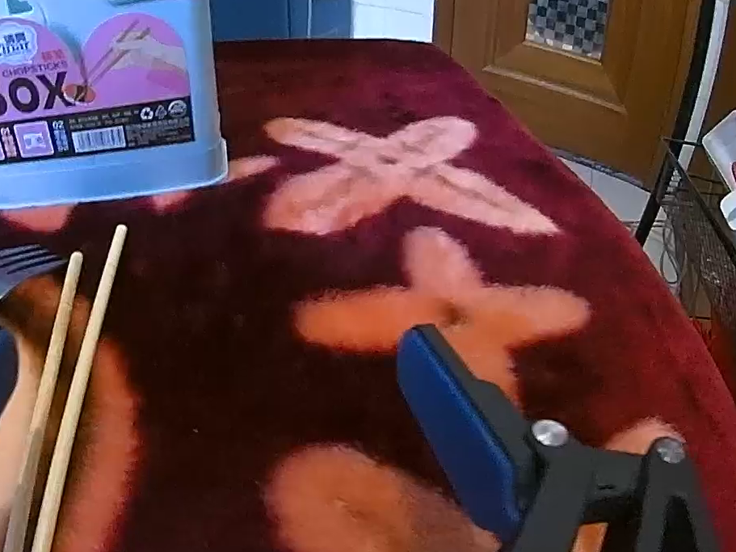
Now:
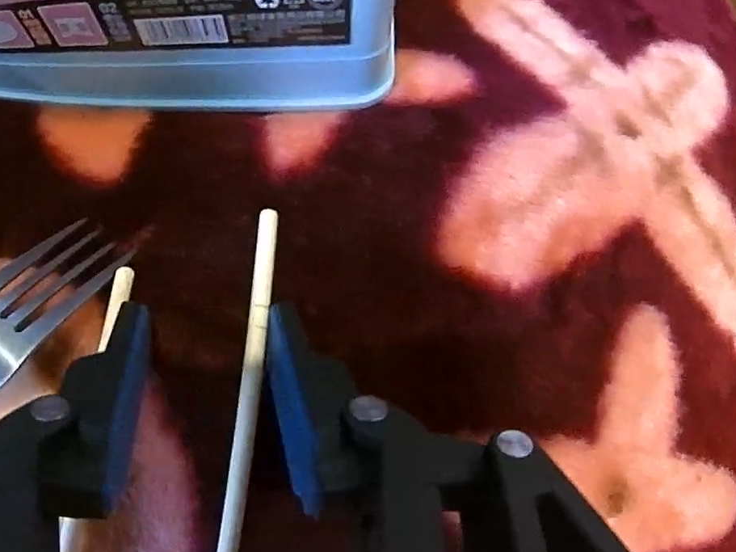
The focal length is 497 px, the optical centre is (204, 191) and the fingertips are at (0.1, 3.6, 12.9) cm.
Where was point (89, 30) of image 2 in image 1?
[43, 142]
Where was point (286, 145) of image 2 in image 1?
[164, 200]
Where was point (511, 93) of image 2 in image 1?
[302, 161]
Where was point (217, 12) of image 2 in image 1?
[119, 124]
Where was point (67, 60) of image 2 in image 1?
[25, 168]
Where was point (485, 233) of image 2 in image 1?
[293, 215]
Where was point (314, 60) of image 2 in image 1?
[176, 154]
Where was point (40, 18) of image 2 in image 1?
[14, 134]
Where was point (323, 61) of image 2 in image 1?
[181, 155]
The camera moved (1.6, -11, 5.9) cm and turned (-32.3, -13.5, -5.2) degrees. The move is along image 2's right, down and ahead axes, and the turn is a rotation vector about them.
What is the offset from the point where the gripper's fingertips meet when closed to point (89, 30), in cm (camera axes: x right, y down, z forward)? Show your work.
Match in image 1: (43, 142)
Lens distortion: small
Corrected for the turn = (43, 142) rotated by (32.3, 13.5, 5.2) degrees = (164, -198)
Disparity in y = -198 - 30 = -228 px
Pixels from centre = -198 - 191 = -389 px
Depth = (focal length * move down - pixels from centre * move ahead) / disparity = (497 * (-11) - (-389) * 5.9) / (-228) = (-5467 - (-2295.1)) / (-228) = -3171.9 / (-228) = 13.9 cm
Right of the camera ≈ -3.4 cm
Down from the camera ≈ -4.8 cm
From the fingertips = (right, down, depth) - fingertips = (-3.4, -4.8, 13.9) - (0.1, 3.6, 12.9) = (-3.5, -8.4, 1.0) cm
Between the fingers? no
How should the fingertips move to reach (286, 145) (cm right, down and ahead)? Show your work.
Match in image 1: (164, 200)
Lens distortion: small
Corrected for the turn = (164, 200) rotated by (32.3, 13.5, 5.2) degrees = (302, -112)
Disparity in y = -112 - 145 = -257 px
Pixels from centre = -112 - 191 = -303 px
Depth = (focal length * move down - pixels from centre * move ahead) / disparity = (497 * (-11) - (-303) * 5.9) / (-257) = (-5467 - (-1787.7)) / (-257) = -3679.3 / (-257) = 14.3 cm
Right of the camera = (x - centre x) * depth / focal length = (286 - 204) * 14.3 / 497 = 2.4 cm
Down from the camera = (y - centre y) * depth / focal length = (145 - 191) * 14.3 / 497 = -1.3 cm
From the fingertips = (right, down, depth) - fingertips = (2.4, -1.3, 14.3) - (0.1, 3.6, 12.9) = (2.3, -4.9, 1.4) cm
Between the fingers? no
